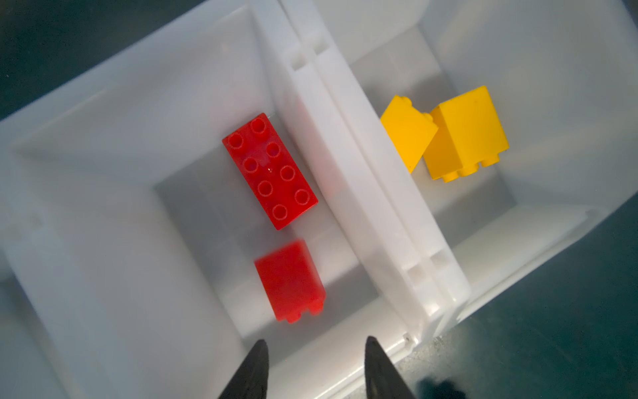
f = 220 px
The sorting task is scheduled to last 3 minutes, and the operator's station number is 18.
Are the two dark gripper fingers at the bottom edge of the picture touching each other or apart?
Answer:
Apart
Depth estimate for pixel (277, 89), please. Tell me briefly.
Answer:
Pixel (277, 89) sits about 4.5 inches away.
Pixel (331, 71) and pixel (321, 373): how much farther off is the second one? Tell me briefly.
Answer:
I'd say 2.0 inches.
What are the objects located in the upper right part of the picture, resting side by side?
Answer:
Yellow toy bricks
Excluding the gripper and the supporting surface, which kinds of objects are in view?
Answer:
Toy bricks and white plastic bins
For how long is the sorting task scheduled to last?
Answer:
The sorting task is scheduled to last 3 minutes.
How far into the scene is the small red brick at pixel (289, 280), counting from the camera? Tell me briefly.
Answer:
About 5.5 inches.
